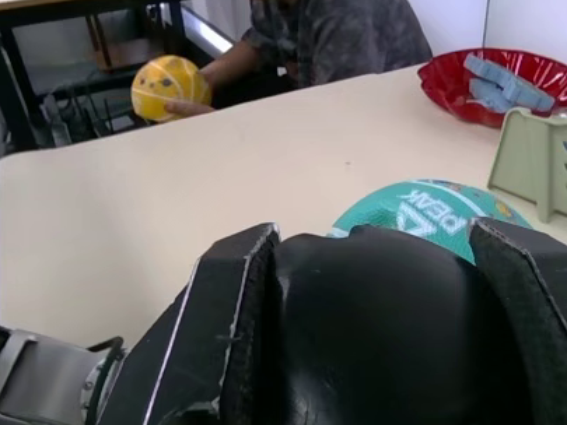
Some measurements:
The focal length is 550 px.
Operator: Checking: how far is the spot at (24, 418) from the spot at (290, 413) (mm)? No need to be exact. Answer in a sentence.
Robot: I'd say 319 mm.
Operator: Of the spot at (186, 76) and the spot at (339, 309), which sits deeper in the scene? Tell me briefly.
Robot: The spot at (186, 76), by depth.
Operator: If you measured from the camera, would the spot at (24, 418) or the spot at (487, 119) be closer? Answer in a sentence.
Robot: The spot at (24, 418) is closer to the camera.
